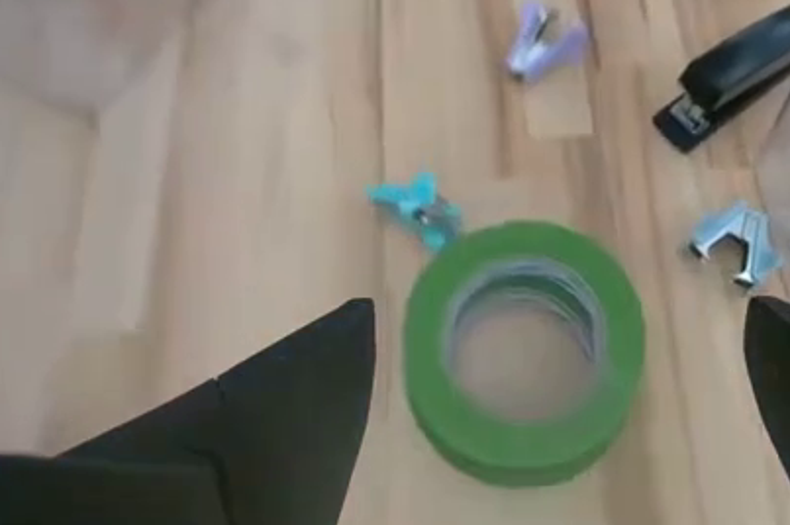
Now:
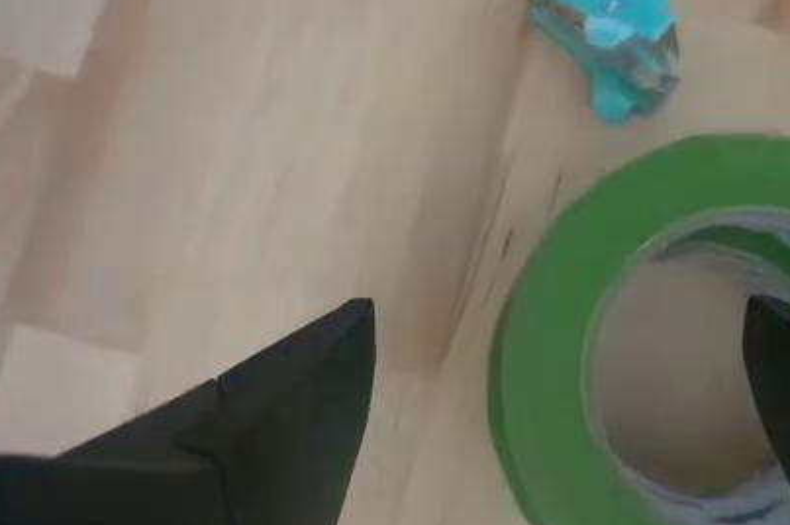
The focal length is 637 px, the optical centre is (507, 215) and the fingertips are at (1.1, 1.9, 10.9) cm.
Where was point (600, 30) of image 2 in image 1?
[405, 207]
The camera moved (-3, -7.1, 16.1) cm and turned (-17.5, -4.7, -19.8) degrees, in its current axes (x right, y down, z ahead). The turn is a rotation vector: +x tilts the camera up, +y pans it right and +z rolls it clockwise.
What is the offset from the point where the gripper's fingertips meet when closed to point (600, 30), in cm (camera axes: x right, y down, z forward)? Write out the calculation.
Same point in image 1: (405, 207)
Lens distortion: small
Corrected for the turn = (405, 207) rotated by (17.5, 4.7, 19.8) degrees = (497, -17)
Parallax in x = 497 - 600 = -103 px
Pixels from centre = 497 - 507 = -10 px
Depth = (focal length * move right - pixels from centre * move ahead) / parallax = (637 * (-3) - (-10) * 16.1) / (-103) = (-1911 - (-161)) / (-103) = -1750 / (-103) = 17.0 cm
Right of the camera = (x - centre x) * depth / focal length = (600 - 507) * 17.0 / 637 = 2.5 cm
Down from the camera = (y - centre y) * depth / focal length = (30 - 215) * 17.0 / 637 = -4.9 cm
Offset = (right, down, depth) - fingertips = (2.5, -4.9, 17.0) - (1.1, 1.9, 10.9) = (1.4, -6.8, 6.1) cm
Is that point where the fingertips would close? no
